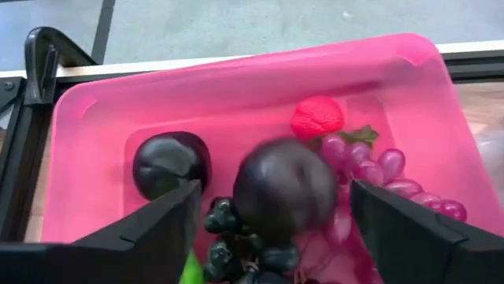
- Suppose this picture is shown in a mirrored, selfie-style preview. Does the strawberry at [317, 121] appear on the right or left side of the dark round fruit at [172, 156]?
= left
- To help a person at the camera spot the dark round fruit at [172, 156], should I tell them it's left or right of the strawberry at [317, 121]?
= left
